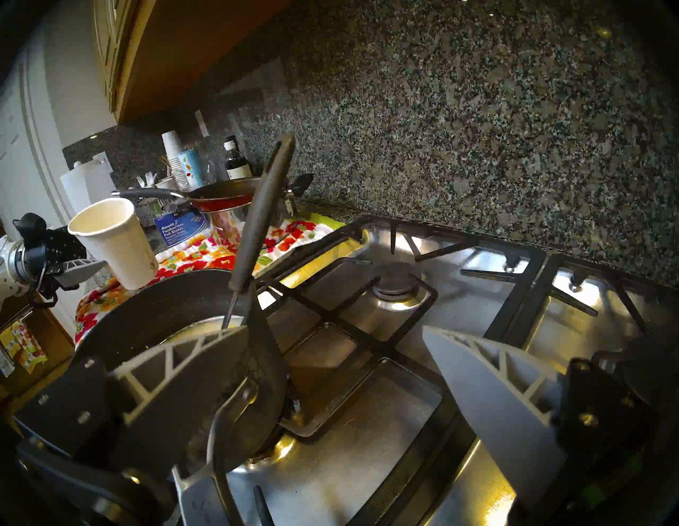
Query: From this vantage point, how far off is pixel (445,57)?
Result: Approximately 32 cm.
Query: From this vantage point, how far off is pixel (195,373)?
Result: Approximately 7 cm.
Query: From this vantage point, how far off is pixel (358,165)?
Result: Approximately 54 cm.
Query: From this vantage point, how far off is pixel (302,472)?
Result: Approximately 18 cm.
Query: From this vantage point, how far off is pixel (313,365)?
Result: Approximately 24 cm.
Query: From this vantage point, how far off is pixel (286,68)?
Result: Approximately 54 cm.
